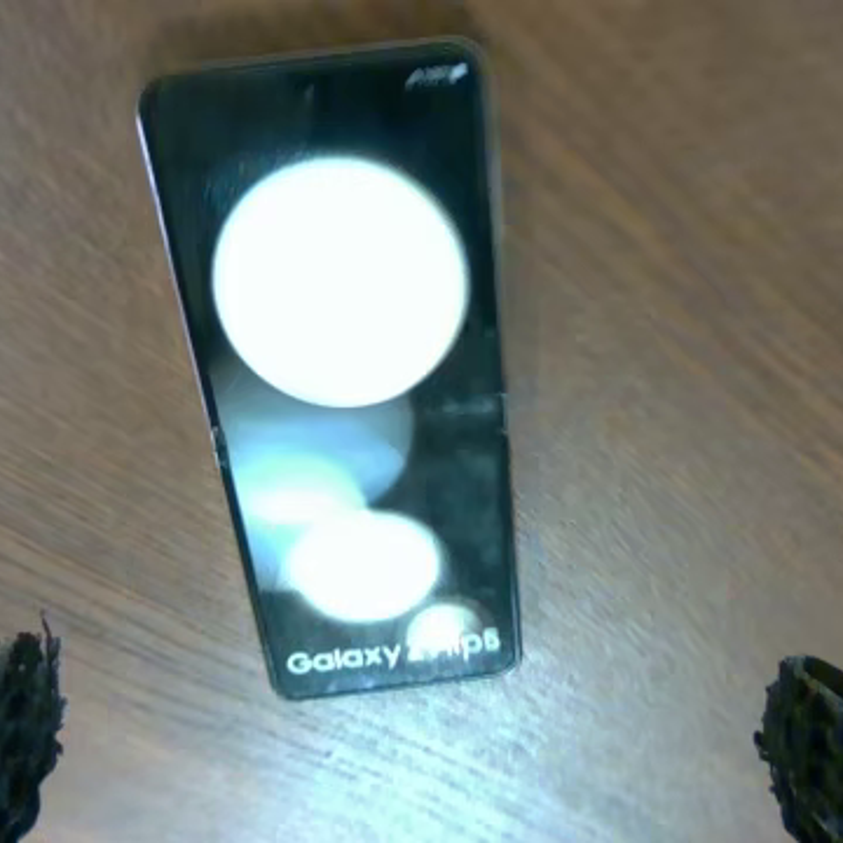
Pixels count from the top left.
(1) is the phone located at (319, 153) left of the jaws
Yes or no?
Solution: Yes.
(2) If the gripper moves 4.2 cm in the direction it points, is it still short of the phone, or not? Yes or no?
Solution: Yes.
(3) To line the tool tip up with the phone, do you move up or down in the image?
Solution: up
